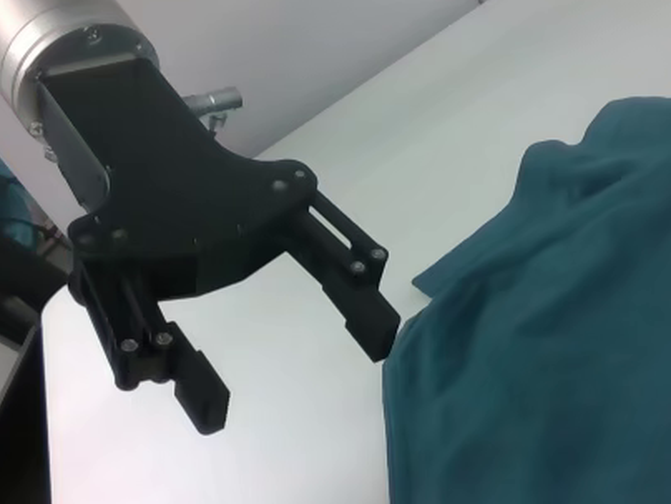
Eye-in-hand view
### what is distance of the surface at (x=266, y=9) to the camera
about 83.4 centimetres

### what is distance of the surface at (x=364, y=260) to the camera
about 34.3 centimetres

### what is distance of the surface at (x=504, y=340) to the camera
about 47.4 centimetres

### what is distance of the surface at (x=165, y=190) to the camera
about 32.7 centimetres

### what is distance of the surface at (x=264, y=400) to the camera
about 55.9 centimetres

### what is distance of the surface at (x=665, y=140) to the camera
about 52.8 centimetres

